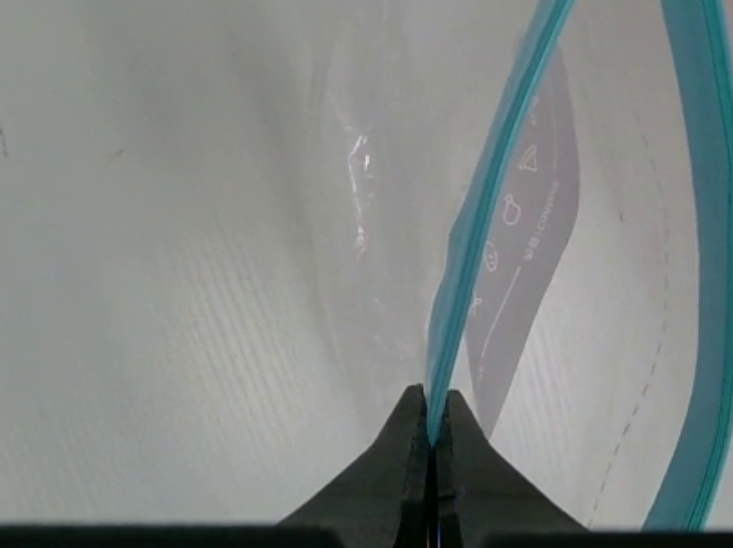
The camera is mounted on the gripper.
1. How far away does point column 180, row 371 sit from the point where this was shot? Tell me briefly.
Point column 180, row 371 sits 330 mm from the camera.
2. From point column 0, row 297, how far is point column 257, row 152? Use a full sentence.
A string stretched from point column 0, row 297 to point column 257, row 152 would measure 130 mm.
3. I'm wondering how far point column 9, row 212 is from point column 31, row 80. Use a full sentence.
Point column 31, row 80 and point column 9, row 212 sit about 56 mm from each other.
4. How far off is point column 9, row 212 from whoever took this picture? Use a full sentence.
Relative to the camera, point column 9, row 212 sits at a depth of 322 mm.
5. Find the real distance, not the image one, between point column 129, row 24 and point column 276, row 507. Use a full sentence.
The straight-line distance between point column 129, row 24 and point column 276, row 507 is 223 mm.
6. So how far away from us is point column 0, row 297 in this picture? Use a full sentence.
The photo places point column 0, row 297 at a depth of 327 mm.
